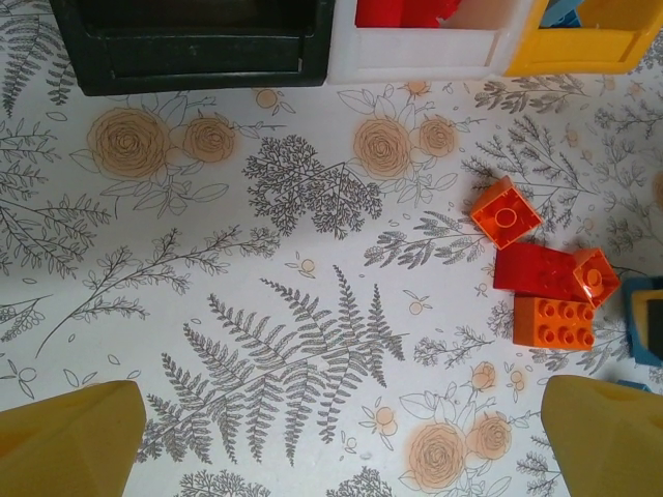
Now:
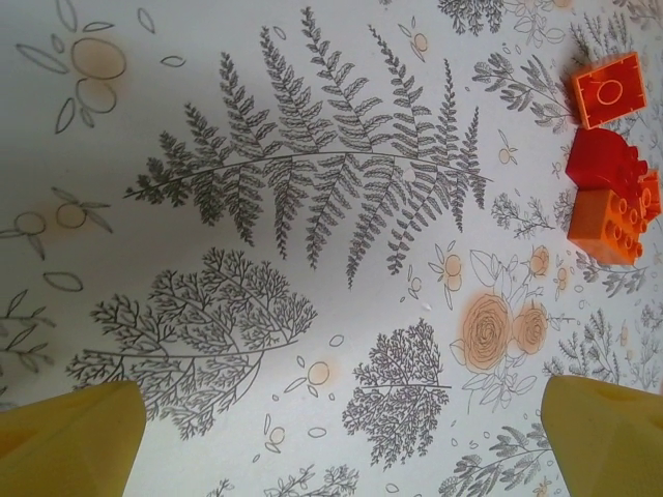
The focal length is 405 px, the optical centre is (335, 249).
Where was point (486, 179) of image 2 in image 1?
[401, 335]
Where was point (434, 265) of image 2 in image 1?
[365, 422]
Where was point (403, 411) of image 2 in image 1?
out of view
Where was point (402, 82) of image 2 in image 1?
[299, 302]
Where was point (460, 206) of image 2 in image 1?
[379, 368]
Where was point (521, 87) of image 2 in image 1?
[419, 244]
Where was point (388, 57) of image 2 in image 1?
[283, 291]
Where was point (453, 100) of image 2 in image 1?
[350, 292]
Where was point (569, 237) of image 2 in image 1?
[515, 341]
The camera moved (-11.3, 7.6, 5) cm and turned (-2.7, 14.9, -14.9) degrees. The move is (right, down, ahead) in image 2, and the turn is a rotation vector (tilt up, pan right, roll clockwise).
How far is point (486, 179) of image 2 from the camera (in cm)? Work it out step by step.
Same point in image 1: (401, 335)
Lens distortion: small
Without the rotation = (401, 335) rotated by (2.7, -14.9, 14.9) degrees = (274, 316)
Parallax in x = 274 - 486 = -212 px
Pixels from centre = 274 - 335 = -61 px
Depth = (focal length × move right - pixels from centre × move ahead) / parallax = (405 × (-11.3) - (-61) × 5) / (-212) = (-4576.5 - (-305)) / (-212) = -4271.5 / (-212) = 20.1 cm
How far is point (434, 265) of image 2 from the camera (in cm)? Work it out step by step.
Same point in image 1: (365, 422)
Lens distortion: small
Without the rotation = (365, 422) rotated by (2.7, -14.9, 14.9) degrees = (216, 393)
Parallax in x = 216 - 434 = -218 px
Pixels from centre = 216 - 335 = -119 px
Depth = (focal length × move right - pixels from centre × move ahead) / parallax = (405 × (-11.3) - (-119) × 5) / (-218) = (-4576.5 - (-595)) / (-218) = -3981.5 / (-218) = 18.3 cm
